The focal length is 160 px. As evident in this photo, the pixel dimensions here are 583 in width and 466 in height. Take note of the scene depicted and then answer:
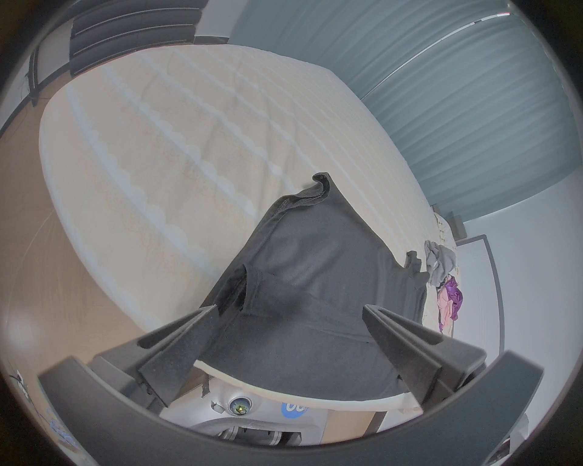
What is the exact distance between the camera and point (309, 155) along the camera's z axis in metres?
0.270

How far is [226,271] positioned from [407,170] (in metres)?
1.226

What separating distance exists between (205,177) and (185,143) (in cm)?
5.3

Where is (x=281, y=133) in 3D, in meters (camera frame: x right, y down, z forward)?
(-0.016, -0.173, 0.246)

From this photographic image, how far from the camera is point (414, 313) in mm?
360

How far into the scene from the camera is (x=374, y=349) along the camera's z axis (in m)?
0.222

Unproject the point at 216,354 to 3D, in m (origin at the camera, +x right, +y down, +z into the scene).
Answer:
(-0.069, 0.112, 0.115)

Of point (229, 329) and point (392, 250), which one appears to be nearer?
point (229, 329)

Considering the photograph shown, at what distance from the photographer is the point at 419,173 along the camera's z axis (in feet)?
4.095

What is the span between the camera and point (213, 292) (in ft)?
0.439

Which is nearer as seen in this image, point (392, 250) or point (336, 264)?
point (336, 264)

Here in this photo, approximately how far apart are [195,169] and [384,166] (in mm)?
636

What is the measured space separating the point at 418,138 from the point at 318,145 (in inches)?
58.25

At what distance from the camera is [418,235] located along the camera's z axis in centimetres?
55.7

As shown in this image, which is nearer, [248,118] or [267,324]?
[267,324]

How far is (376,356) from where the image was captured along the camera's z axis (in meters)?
0.219

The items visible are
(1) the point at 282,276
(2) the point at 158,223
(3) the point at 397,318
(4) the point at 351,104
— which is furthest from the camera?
(4) the point at 351,104

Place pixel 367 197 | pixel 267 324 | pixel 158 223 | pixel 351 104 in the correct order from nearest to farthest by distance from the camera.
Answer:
pixel 158 223 → pixel 267 324 → pixel 367 197 → pixel 351 104

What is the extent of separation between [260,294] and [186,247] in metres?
0.085

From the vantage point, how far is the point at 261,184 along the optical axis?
0.644 feet

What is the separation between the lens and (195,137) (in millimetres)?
158

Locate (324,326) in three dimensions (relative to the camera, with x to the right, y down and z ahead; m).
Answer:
(0.043, 0.119, 0.181)

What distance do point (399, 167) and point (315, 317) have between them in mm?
927
